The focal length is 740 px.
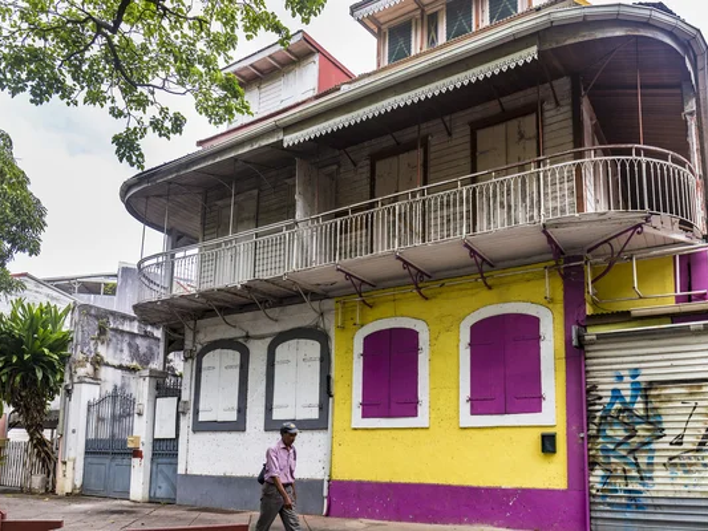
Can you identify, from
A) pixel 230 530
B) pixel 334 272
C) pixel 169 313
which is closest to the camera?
pixel 230 530

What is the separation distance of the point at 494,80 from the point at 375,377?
549 centimetres

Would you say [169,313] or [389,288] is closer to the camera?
[389,288]

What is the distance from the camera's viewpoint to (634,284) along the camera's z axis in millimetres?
11054

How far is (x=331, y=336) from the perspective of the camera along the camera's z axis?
550 inches

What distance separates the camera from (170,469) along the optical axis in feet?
53.1

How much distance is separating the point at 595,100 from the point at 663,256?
3107 millimetres

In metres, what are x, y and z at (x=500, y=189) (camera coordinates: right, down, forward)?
(2.37, -1.24, 11.95)

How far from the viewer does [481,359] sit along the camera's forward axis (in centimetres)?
1175

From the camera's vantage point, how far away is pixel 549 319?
11.2 meters

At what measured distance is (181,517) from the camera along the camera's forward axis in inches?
525

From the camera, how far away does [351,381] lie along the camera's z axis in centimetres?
1340

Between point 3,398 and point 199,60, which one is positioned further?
point 3,398

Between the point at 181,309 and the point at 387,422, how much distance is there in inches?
230

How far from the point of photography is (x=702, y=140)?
1367 centimetres

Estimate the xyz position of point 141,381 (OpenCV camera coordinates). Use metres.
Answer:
(-4.86, 2.66, 16.98)

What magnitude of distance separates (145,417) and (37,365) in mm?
3905

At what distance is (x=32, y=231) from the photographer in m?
22.0

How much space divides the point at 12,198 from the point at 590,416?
17.1m

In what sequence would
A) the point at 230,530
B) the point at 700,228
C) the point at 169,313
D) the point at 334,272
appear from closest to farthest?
the point at 230,530, the point at 700,228, the point at 334,272, the point at 169,313

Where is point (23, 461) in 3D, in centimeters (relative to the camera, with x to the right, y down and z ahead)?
(-895, 530, 2014)

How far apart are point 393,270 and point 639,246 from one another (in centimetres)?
399

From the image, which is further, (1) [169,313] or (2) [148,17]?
(1) [169,313]
